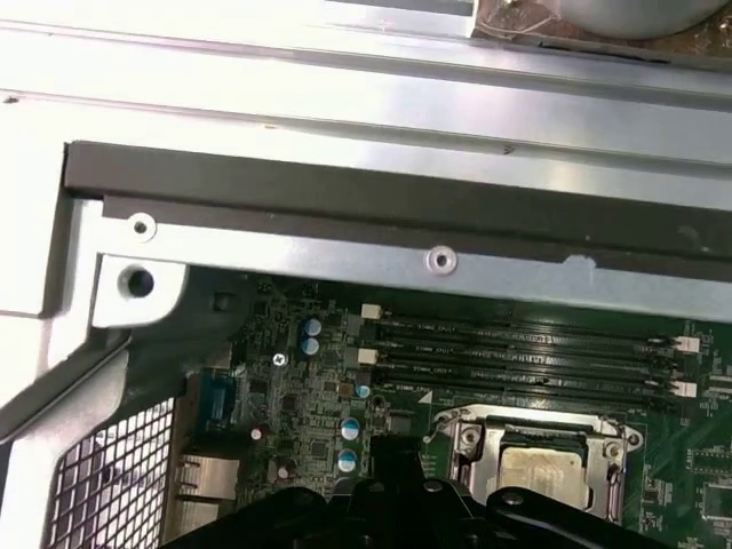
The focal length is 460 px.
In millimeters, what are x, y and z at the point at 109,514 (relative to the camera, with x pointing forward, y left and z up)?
(140, 79, -73)

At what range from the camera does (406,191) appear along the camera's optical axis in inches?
2.93

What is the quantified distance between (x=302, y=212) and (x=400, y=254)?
1.8cm

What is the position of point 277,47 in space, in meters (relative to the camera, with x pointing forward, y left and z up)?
(0.252, 0.048, 0.130)

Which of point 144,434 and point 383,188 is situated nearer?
point 383,188

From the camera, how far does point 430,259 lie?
0.244 feet

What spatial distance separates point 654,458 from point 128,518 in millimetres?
233

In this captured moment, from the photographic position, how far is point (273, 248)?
0.245 ft

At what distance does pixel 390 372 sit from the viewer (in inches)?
8.63

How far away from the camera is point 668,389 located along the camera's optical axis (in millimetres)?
209

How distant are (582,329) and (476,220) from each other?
0.176 m

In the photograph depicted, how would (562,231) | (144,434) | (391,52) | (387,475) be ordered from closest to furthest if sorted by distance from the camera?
(562,231) → (387,475) → (144,434) → (391,52)

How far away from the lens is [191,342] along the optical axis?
0.428 feet

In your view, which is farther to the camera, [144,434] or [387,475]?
[144,434]

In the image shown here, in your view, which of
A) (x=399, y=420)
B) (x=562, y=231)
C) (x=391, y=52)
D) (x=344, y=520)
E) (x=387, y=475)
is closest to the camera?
(x=562, y=231)

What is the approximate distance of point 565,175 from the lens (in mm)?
251

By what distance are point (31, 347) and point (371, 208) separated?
61 millimetres

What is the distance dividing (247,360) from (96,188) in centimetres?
15.6

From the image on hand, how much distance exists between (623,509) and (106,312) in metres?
0.247

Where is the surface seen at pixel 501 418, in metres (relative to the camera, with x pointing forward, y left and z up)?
(0.219, -0.067, -0.067)

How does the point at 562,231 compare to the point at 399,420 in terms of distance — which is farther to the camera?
the point at 399,420

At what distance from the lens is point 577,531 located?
0.093 meters

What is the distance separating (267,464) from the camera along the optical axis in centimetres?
21.8
